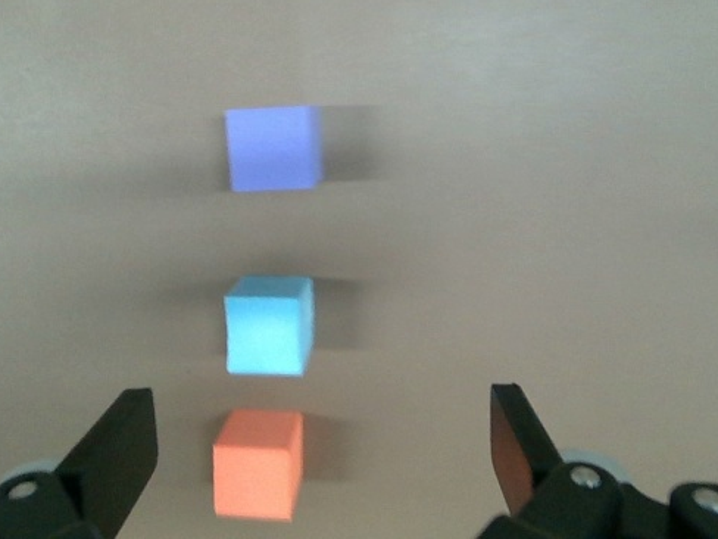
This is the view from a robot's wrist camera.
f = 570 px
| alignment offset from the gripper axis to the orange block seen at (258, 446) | left 2.7 inches, down 7.1 inches |
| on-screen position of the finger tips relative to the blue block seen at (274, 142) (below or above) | below |
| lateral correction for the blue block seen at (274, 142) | left 1.9 inches |
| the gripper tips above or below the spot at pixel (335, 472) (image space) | above |
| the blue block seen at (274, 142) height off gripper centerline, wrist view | up 2.5 inches |
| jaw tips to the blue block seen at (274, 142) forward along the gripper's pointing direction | 10.1 inches |
